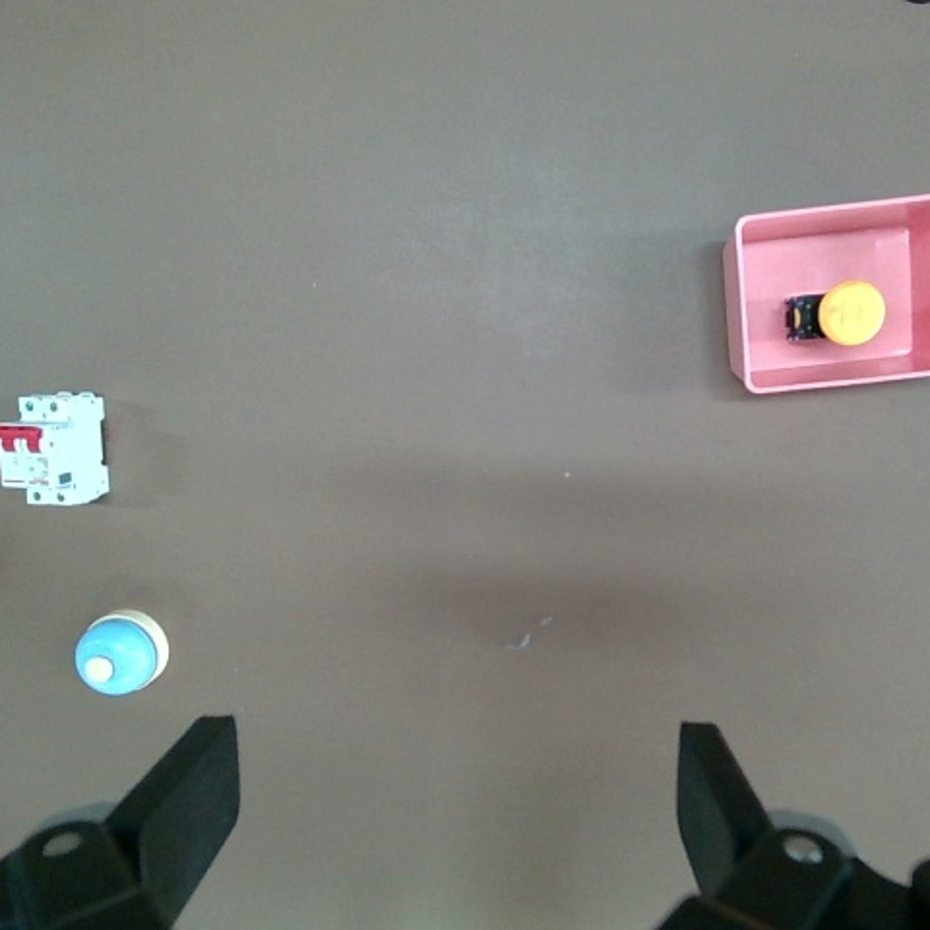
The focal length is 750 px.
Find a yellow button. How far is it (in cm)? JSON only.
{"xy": [851, 309], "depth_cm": 45.0}
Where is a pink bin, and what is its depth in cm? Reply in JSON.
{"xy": [907, 243], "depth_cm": 51.8}
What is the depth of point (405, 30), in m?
0.512
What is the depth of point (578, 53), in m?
0.510
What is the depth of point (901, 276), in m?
0.522
